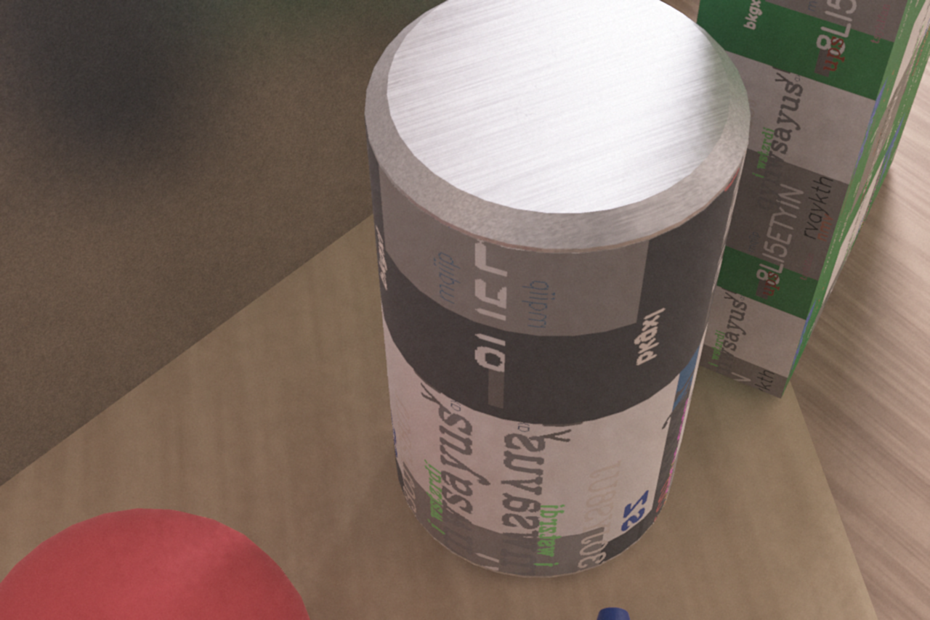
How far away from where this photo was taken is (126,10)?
268mm

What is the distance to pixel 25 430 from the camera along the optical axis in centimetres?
31.9

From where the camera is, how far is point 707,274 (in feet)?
0.791

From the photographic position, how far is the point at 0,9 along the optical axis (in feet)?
0.805

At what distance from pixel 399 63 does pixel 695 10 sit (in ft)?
0.712

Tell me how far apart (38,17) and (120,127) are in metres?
0.037

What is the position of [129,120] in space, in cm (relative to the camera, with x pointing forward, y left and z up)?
(28.6, 7.0, 4.0)

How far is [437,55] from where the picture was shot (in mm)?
236

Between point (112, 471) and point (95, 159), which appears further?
point (112, 471)

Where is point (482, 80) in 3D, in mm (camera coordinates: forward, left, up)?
(232, -3, 39)

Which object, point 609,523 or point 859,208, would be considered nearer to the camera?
point 609,523

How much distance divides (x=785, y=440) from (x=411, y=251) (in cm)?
13.8

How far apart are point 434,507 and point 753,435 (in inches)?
3.34

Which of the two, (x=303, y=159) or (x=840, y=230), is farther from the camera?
(x=303, y=159)

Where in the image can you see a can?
[548, 265]

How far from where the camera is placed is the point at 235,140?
1.034 ft

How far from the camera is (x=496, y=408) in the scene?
25.3 centimetres

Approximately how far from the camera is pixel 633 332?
23.6 cm
